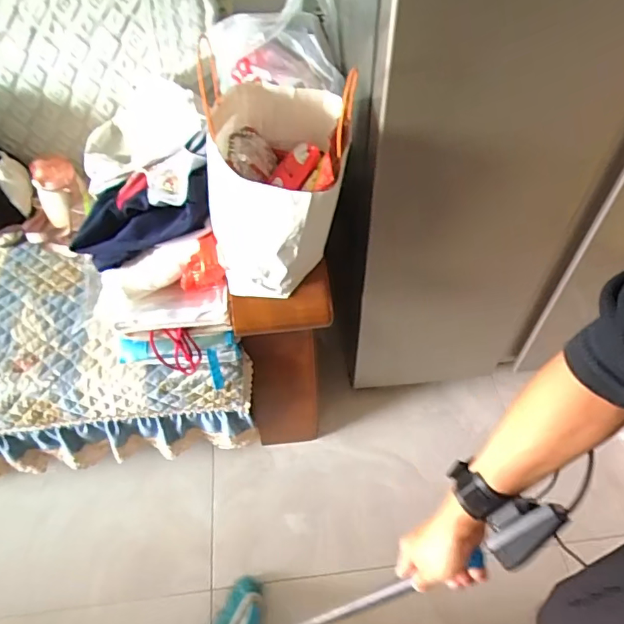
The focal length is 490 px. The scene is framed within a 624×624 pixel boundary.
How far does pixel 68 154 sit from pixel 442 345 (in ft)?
3.491

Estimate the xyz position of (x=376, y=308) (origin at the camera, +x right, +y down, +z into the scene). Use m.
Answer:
(0.154, -0.009, 1.186)

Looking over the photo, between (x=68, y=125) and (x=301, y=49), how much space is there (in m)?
0.595

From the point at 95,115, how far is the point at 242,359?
698 millimetres

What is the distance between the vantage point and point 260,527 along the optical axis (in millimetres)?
1197

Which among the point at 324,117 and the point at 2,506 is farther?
the point at 2,506

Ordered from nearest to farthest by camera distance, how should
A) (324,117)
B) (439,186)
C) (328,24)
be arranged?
(324,117) → (439,186) → (328,24)

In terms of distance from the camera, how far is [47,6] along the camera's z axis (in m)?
1.027

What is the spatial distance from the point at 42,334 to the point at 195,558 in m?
0.590

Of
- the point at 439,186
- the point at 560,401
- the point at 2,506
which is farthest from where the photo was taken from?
the point at 2,506

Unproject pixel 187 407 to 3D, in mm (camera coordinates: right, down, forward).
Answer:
(-264, 202, 1049)

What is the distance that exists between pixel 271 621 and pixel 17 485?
69.8 cm

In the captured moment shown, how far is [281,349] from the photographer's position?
1071mm

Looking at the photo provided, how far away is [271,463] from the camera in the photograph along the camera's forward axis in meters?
1.296

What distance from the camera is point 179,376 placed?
99.7 cm

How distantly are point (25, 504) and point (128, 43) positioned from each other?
43.47 inches

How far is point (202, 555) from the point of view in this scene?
1.100 metres

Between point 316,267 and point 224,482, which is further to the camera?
point 224,482

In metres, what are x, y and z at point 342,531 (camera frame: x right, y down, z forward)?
(0.073, 0.517, 1.164)

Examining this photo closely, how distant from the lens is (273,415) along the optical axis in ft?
4.035

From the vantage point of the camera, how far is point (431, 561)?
1.559 ft

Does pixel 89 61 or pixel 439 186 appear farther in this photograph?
pixel 89 61

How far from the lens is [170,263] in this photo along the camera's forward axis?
889 mm
